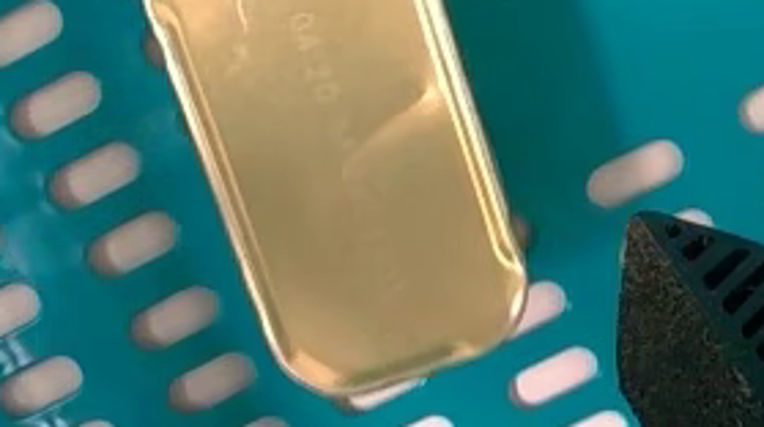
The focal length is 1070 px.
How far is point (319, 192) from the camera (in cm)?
18.7
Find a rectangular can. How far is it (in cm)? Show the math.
Position in the image: (297, 15)
Opposite edges: (209, 174), (464, 81)
Apparent size = √((464 − 209)² + (174 − 81)²) = 271 px
Physical size ≈ 4.7 cm
Distance from the camera = focal length × physical size / apparent size = 1070 × 4.7 / 271 = 18.6 cm
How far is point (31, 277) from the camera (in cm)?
23.8
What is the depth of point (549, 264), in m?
0.232
